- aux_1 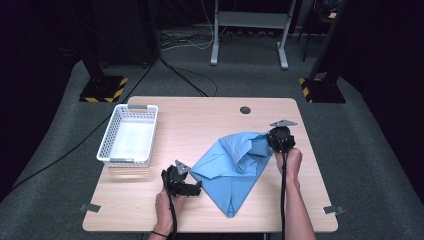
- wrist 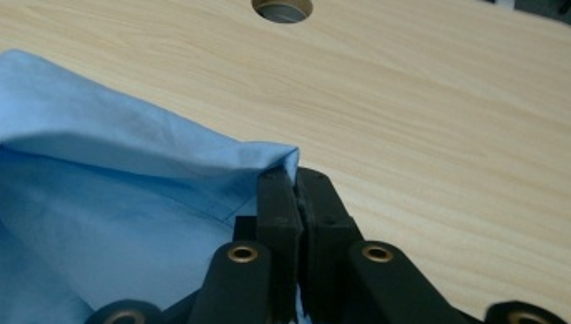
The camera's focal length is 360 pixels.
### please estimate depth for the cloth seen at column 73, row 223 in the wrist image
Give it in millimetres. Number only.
168

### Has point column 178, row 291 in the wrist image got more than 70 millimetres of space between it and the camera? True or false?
true

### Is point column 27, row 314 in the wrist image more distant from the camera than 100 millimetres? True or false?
true

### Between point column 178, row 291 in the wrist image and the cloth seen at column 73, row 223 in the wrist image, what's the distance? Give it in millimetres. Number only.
62

